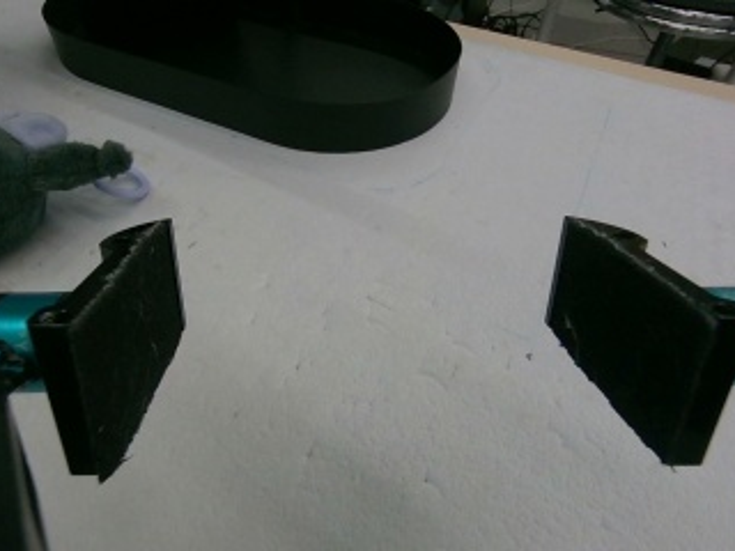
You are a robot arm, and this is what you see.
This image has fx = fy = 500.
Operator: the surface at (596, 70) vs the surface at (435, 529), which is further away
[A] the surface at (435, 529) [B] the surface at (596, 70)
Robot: B
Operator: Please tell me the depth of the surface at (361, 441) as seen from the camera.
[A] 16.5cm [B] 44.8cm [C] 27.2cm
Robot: A
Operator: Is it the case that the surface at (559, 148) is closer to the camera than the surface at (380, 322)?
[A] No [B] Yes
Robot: A
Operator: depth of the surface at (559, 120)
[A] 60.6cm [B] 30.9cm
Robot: B
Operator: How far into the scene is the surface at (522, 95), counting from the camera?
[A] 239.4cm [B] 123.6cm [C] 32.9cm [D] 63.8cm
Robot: C
